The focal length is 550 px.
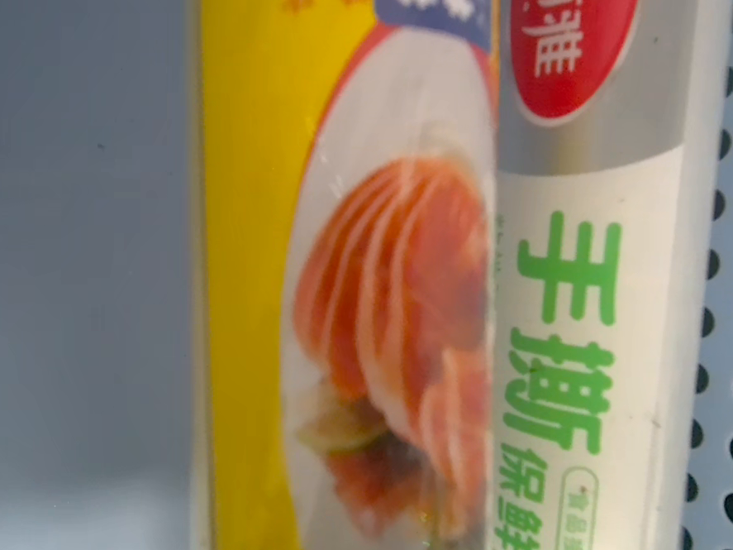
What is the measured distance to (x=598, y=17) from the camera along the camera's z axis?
0.107 m

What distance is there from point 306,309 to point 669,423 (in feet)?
0.298

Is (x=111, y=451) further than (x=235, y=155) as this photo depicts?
Yes

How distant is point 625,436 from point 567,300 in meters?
0.028

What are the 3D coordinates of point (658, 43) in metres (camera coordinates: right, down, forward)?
(0.053, -0.039, 0.108)

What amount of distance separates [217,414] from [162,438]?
0.071 metres

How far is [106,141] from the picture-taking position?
0.369 ft

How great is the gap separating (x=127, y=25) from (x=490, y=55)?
0.268ft

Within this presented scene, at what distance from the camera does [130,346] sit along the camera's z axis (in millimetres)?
116

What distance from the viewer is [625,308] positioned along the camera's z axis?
11.0cm

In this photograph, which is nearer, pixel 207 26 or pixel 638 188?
pixel 207 26

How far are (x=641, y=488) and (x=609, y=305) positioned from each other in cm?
3.5

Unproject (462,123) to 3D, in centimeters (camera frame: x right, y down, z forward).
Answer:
(1.0, -1.5, 6.2)

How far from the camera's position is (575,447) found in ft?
0.363

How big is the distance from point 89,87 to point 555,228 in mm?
95

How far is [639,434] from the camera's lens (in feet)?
0.363

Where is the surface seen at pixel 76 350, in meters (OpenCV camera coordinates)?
(-0.060, 0.015, 0.112)

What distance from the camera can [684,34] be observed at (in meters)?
0.109

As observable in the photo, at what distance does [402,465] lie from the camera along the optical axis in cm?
5.8

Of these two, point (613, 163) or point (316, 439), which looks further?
point (613, 163)

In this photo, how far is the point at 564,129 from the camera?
10.9cm
